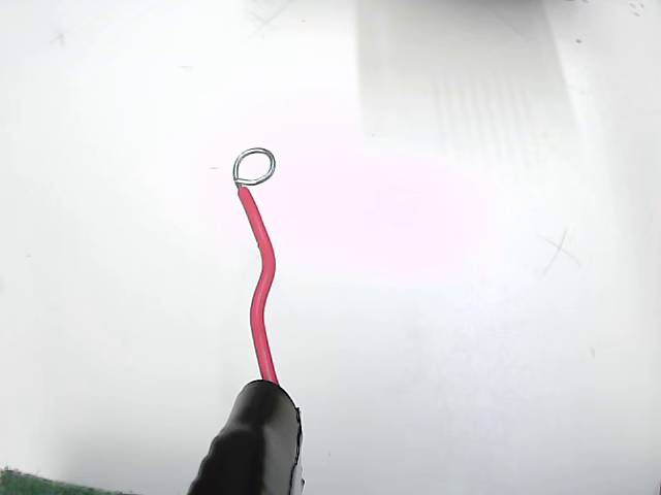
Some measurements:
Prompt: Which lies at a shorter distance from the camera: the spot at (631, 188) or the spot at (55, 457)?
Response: The spot at (55, 457)

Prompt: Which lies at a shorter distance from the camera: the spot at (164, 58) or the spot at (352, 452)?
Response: The spot at (352, 452)

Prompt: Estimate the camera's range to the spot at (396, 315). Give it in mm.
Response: 251 mm

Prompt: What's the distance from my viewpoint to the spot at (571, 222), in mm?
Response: 265 mm

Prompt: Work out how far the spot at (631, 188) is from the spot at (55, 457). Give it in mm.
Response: 249 mm

